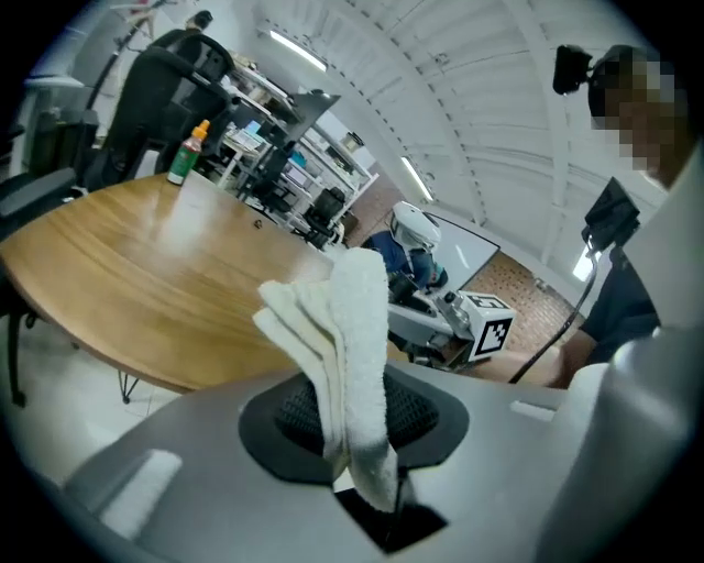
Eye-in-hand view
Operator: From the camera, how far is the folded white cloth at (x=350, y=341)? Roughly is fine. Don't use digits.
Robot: Nine centimetres.
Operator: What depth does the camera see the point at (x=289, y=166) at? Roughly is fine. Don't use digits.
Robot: Two hundred forty-seven centimetres.
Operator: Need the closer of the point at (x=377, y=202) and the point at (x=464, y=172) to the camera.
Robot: The point at (x=464, y=172).
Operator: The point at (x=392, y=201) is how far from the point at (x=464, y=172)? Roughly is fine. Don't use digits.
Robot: Two hundred forty-five centimetres.
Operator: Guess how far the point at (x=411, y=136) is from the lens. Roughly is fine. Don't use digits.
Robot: Two hundred fifty-six centimetres.
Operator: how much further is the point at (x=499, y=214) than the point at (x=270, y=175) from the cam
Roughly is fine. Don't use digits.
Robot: Fifty-four centimetres.
